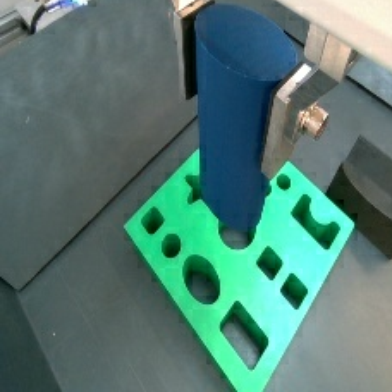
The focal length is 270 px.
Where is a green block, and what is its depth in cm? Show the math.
Location: (260, 289)
Opposite edges: (185, 315), (313, 186)
Apparent size = √((313 - 185)² + (315 - 186)²) = 182 px
Real size ≈ 22.8 cm
Depth = focal length · real size / apparent size = 270 · 22.8 / 182 = 33.8 cm
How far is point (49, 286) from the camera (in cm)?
38.1
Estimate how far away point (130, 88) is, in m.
0.44
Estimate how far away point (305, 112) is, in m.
0.12
